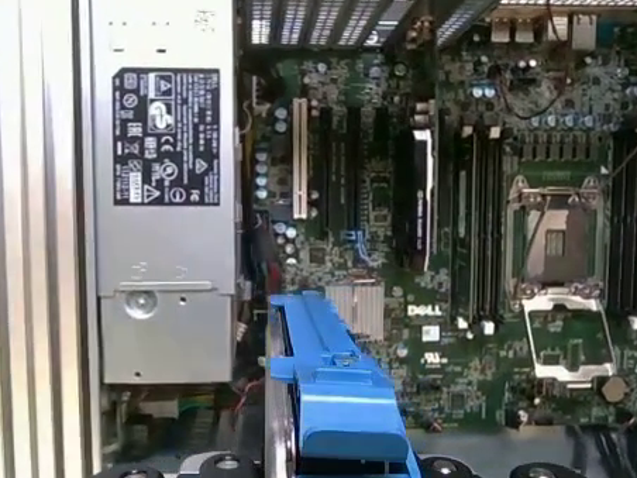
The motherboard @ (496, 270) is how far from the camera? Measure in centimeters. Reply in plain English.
Looking through the camera, the motherboard @ (496, 270) is about 42.7 cm away.
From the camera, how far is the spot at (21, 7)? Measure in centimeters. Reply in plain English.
The range from the camera to the spot at (21, 7) is 40.3 cm.
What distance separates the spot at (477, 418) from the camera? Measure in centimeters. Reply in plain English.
The spot at (477, 418) lies at roughly 43.5 cm from the camera.
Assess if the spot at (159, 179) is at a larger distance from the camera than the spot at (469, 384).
no
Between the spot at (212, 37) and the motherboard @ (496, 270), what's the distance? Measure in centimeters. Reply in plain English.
The motherboard @ (496, 270) lies at a distance from the spot at (212, 37) of about 27.4 cm.
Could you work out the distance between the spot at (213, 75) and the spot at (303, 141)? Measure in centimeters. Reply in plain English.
The straight-line distance between the spot at (213, 75) and the spot at (303, 141) is 14.1 cm.
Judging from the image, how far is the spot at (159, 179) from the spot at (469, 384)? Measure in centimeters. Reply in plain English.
The distance of the spot at (159, 179) from the spot at (469, 384) is about 29.3 cm.
